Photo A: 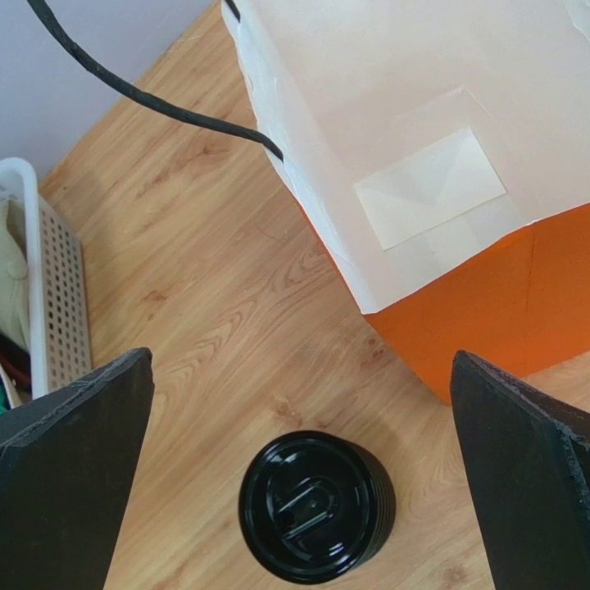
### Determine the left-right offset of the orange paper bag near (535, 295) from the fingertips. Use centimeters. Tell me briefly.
Around 9.1 cm to the right.

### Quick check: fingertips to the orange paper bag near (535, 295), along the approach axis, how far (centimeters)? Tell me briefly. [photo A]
Around 5.4 cm forward.

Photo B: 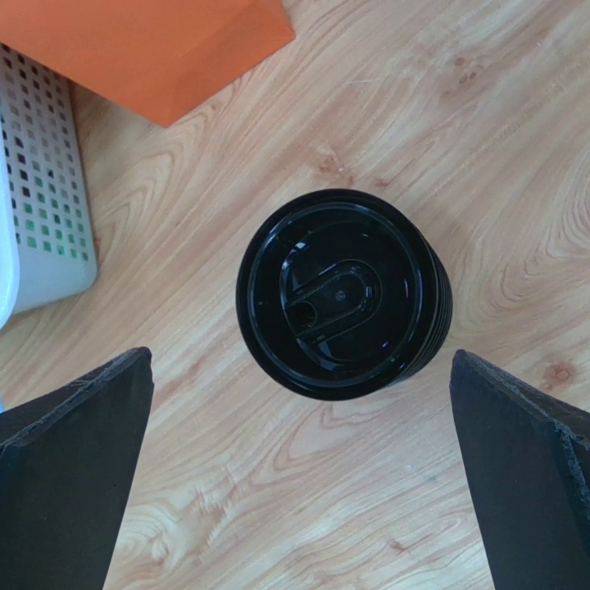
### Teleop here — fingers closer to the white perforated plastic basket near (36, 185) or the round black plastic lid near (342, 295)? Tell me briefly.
The round black plastic lid, it's closer.

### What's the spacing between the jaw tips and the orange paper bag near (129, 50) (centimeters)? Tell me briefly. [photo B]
The fingertips are 22.7 cm from the orange paper bag near (129, 50).

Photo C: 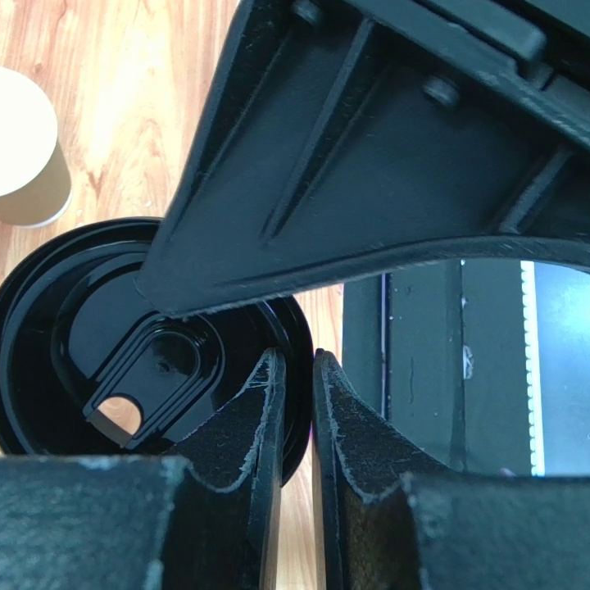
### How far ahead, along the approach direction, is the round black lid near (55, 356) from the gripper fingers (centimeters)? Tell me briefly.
Around 0.8 cm to go.

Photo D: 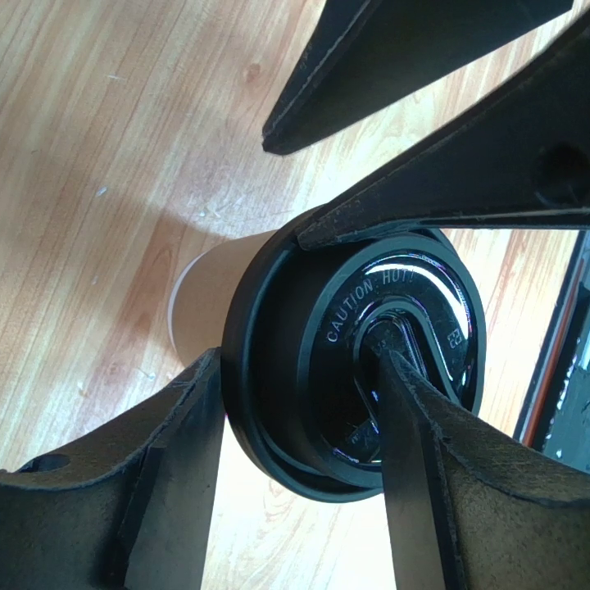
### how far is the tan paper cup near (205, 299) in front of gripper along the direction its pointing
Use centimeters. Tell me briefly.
Still 3.5 cm.

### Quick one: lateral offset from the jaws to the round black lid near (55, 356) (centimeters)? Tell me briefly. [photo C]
It comes to 7.4 cm to the left.

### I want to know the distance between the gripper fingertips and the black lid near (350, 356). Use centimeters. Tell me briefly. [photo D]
roughly 1.9 cm

